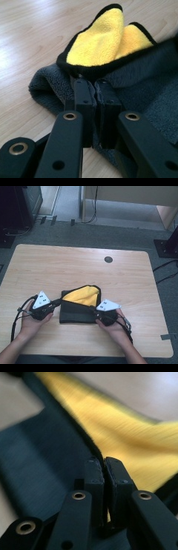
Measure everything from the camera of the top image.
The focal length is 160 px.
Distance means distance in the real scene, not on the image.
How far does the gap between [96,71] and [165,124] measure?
91 mm

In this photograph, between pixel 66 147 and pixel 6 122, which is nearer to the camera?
pixel 66 147

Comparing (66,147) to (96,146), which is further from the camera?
(96,146)

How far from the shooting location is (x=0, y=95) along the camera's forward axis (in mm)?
183

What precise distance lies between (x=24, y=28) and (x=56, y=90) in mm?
189

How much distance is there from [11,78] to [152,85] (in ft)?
0.581

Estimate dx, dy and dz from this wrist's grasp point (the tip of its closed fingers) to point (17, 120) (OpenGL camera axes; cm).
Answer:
(-7.5, -3.1, -5.1)

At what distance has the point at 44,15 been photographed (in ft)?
1.043

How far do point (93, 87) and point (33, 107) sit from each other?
0.096 metres

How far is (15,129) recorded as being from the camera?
157 mm

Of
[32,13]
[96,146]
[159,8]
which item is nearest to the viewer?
[96,146]

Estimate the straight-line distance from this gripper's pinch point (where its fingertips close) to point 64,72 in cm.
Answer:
5.2

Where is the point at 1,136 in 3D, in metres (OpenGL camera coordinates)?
(-0.086, -0.047, -0.150)

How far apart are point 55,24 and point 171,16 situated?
0.235 meters

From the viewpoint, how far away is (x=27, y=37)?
0.865 ft

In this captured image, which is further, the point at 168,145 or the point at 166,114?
the point at 166,114

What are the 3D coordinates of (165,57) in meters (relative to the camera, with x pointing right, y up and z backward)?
(0.089, 0.037, -0.197)

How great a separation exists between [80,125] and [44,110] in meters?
0.114

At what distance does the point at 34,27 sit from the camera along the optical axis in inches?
11.26

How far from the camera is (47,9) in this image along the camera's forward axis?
338 mm

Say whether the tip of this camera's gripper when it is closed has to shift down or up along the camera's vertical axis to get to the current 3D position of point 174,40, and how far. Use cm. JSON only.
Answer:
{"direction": "up", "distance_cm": 5.9}

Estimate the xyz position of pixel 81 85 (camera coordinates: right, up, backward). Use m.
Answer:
(-0.005, 0.002, -0.103)

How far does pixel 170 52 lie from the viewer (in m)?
0.197

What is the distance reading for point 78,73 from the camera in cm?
13.6

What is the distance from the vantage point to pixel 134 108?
0.178 meters

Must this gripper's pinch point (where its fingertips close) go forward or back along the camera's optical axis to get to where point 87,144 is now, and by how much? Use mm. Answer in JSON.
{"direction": "back", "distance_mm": 31}

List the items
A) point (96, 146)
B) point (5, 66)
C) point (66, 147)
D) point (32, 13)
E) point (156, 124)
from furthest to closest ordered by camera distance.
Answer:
point (32, 13) > point (5, 66) > point (156, 124) > point (96, 146) > point (66, 147)
